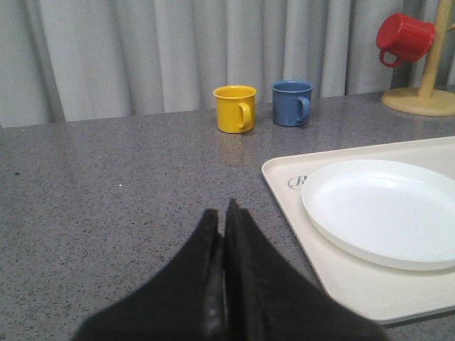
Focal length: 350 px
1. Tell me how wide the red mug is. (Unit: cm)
approximately 9.2 centimeters
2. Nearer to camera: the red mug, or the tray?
the tray
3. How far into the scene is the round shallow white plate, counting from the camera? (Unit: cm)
approximately 38.8 centimeters
